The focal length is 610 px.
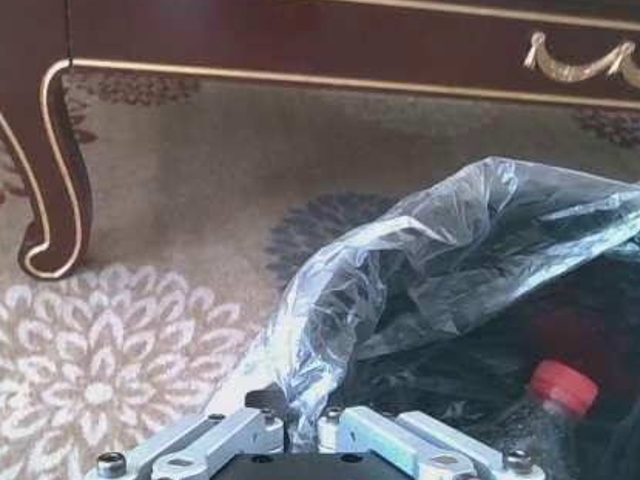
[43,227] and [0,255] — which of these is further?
[0,255]

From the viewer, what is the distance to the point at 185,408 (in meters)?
0.690

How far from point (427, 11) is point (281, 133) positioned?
0.606 metres

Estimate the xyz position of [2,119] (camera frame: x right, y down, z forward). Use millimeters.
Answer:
(-356, -135, 654)

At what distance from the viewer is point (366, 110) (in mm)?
1393

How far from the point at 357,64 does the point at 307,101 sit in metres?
0.702

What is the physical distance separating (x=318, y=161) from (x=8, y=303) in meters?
0.628

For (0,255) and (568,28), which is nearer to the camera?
(568,28)

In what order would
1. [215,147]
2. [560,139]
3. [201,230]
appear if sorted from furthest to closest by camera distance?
1. [560,139]
2. [215,147]
3. [201,230]

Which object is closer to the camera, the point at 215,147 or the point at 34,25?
the point at 34,25

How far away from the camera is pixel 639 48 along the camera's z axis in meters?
0.743

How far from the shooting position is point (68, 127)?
2.291 feet

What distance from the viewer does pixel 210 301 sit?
2.728ft

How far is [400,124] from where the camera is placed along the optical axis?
4.480ft

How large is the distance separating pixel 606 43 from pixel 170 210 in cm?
64.3

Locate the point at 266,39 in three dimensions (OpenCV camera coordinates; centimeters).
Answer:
(-5.8, -21.3, 65.0)

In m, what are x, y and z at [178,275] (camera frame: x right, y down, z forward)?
(-0.205, 0.052, 0.861)

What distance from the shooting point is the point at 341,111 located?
136.6 centimetres

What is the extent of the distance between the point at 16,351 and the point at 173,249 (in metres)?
0.277

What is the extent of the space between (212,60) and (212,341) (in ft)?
1.143

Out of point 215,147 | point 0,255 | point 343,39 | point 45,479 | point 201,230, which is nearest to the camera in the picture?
point 45,479

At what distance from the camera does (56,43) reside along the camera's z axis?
0.614m

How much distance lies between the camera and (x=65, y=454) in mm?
613
